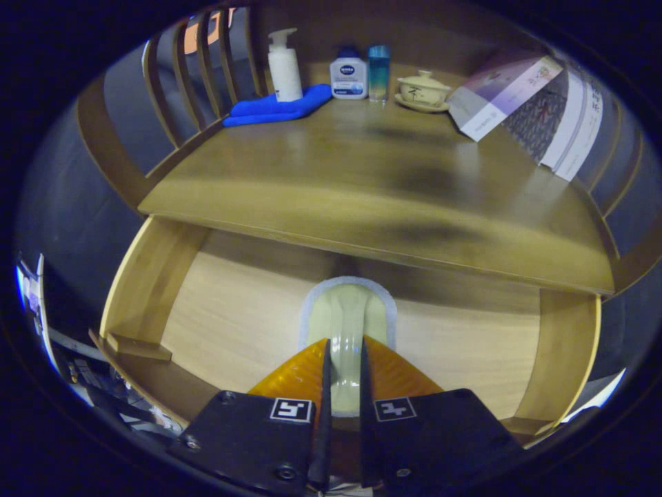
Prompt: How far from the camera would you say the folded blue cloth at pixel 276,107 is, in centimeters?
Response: Looks like 24.5 cm.

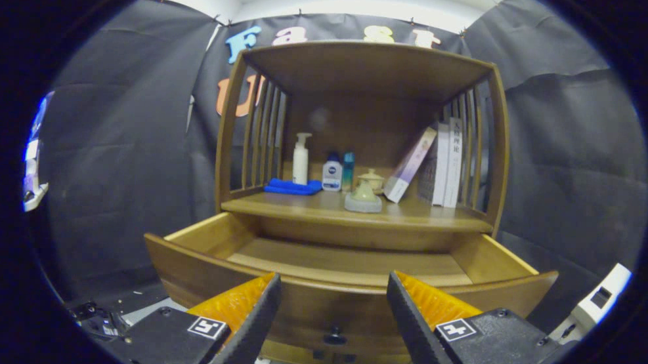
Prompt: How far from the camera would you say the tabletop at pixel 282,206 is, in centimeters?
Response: Looks like 41.1 cm.

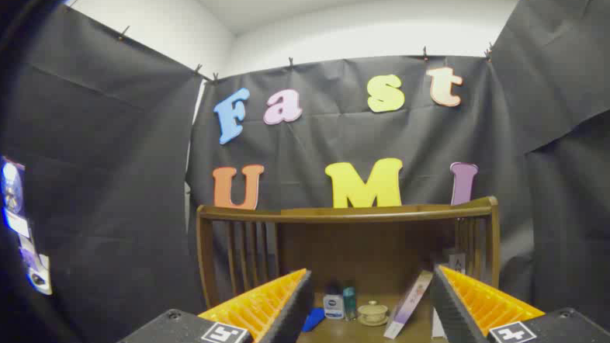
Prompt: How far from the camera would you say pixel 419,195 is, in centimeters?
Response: Looks like 96.8 cm.

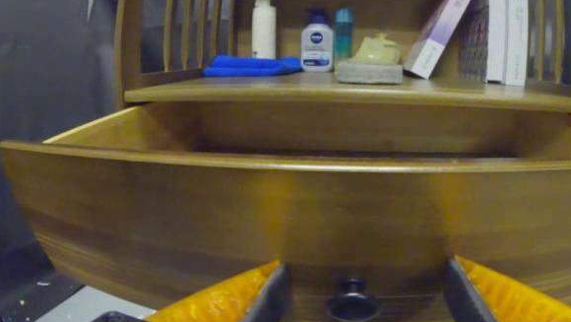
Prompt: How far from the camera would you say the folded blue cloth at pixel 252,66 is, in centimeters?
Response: Looks like 49.6 cm.

